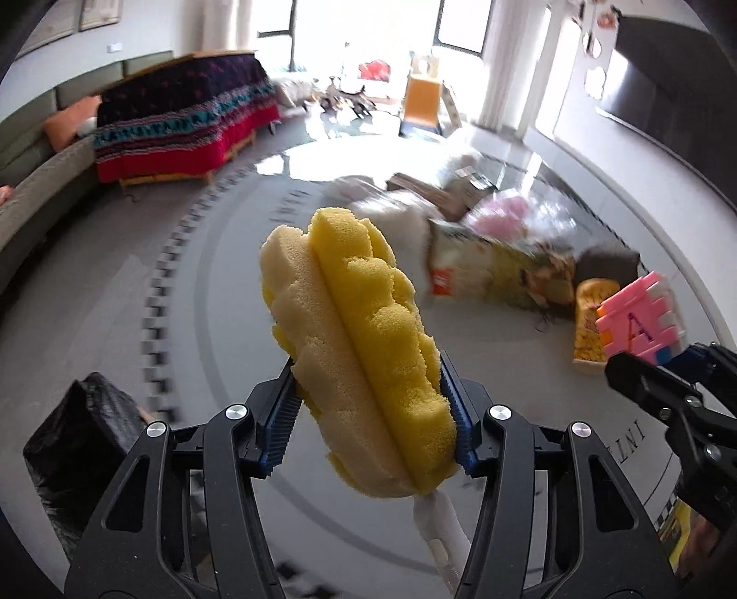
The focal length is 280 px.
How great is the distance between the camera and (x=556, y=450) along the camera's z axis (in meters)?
0.06

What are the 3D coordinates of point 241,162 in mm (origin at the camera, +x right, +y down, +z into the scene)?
(-691, -704, 1301)

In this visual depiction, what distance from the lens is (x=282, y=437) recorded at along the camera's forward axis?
0.264 ft

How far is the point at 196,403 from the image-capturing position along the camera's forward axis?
0.15m

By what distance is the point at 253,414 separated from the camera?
0.08 metres

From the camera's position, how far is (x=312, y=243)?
0.10m

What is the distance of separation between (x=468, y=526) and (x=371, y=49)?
3.25 metres

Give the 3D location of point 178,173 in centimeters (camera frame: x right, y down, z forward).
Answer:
(-89.8, -56.4, 102.2)

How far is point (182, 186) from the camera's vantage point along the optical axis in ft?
3.64

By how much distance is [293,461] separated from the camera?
0.453 ft

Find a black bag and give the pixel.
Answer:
(78,433)

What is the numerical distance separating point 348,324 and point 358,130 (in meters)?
2.22

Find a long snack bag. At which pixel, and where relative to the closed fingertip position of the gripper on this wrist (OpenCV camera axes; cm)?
(498, 272), offset (10.1, -5.2, 7.8)

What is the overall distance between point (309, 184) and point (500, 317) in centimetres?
28.4

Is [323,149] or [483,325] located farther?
[323,149]

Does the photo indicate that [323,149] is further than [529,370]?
Yes

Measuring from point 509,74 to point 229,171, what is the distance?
118.41 inches

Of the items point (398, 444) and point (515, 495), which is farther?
point (398, 444)

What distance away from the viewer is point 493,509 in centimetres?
4.5
